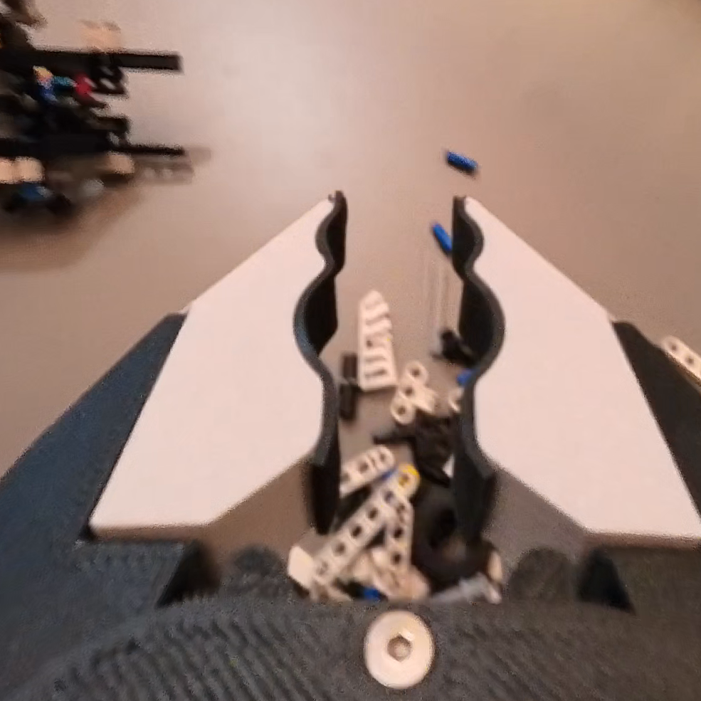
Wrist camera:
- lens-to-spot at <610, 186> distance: 25.4 cm
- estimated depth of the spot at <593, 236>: 24.8 cm
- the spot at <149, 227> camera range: 25.7 cm
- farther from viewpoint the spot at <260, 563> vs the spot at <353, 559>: the spot at <353, 559>
